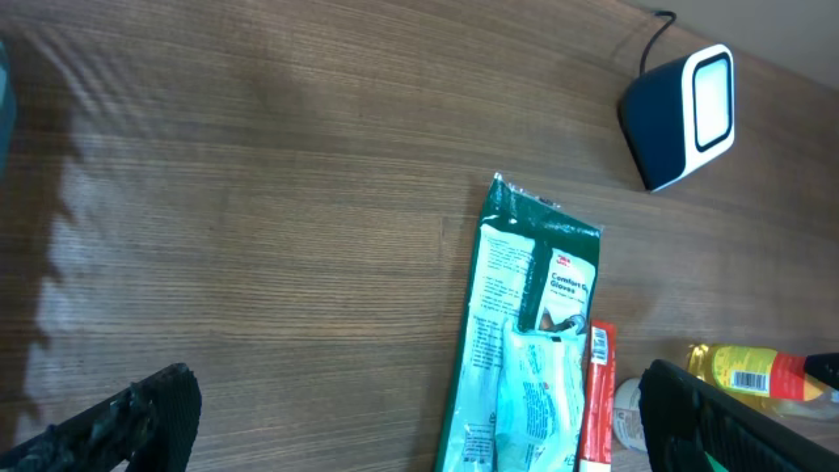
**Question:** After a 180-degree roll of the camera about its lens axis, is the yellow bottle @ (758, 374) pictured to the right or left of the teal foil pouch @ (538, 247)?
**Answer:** left

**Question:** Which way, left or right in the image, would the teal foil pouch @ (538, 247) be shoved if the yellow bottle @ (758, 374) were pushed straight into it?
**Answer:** left

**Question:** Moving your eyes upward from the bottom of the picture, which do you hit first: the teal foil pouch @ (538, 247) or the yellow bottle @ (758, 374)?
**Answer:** the yellow bottle

